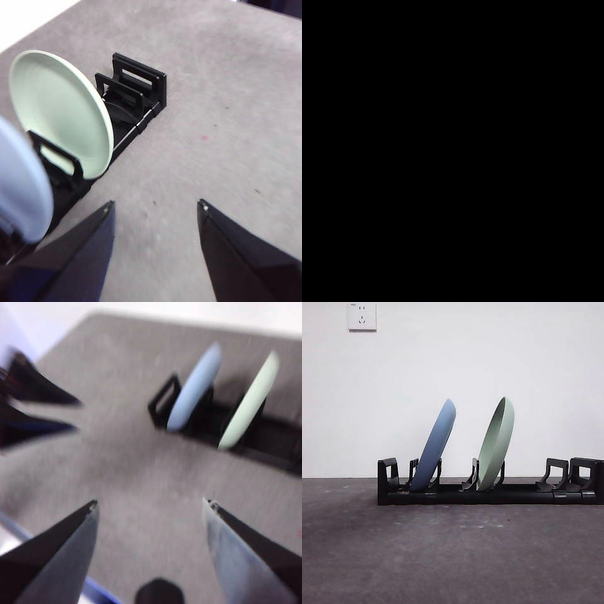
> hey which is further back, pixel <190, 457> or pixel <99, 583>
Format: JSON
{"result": "pixel <190, 457>"}
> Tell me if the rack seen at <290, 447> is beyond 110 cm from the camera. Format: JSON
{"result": false}
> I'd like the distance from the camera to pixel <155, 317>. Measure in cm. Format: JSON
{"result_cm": 96.0}
